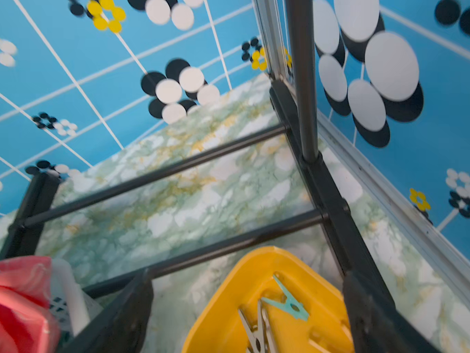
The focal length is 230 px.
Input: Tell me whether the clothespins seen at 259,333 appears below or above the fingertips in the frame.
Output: below
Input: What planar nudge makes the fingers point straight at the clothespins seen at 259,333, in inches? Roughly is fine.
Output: right: 1 inch, then down: 8 inches
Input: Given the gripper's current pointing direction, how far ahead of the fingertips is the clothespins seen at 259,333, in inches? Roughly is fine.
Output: 3 inches
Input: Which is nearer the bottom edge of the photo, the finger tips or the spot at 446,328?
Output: the spot at 446,328
